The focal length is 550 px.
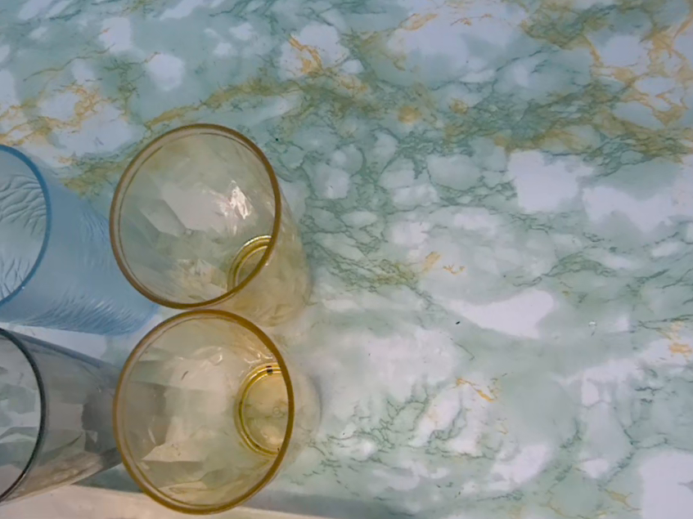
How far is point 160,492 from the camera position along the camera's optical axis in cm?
22.8

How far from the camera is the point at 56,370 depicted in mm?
265

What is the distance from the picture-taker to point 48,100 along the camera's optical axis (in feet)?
1.48

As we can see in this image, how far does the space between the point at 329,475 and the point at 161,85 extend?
1.000 ft

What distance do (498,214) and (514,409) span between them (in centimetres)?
12.2

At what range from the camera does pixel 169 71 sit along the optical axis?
442mm

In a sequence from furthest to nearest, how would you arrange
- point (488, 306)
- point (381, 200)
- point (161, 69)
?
point (161, 69) → point (381, 200) → point (488, 306)

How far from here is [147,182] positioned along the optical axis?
0.27 m

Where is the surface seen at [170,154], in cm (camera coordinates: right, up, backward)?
(-8.6, 4.7, -27.4)

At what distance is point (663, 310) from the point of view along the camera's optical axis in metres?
0.35

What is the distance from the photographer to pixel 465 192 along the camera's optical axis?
0.39 metres

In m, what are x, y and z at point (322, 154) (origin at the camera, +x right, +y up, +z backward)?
(-0.017, 0.069, -0.408)

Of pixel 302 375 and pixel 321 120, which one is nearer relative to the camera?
pixel 302 375

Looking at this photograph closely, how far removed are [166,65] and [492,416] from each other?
34.5 cm

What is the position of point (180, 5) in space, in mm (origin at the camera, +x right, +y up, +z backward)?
(-131, 186, -454)

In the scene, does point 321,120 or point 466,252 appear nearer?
point 466,252

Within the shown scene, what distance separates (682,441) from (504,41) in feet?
0.90

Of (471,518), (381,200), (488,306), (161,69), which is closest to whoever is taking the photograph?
(471,518)

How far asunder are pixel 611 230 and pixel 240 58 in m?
0.29

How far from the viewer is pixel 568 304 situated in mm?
360

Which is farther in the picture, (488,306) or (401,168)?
(401,168)

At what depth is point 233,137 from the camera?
0.26 m
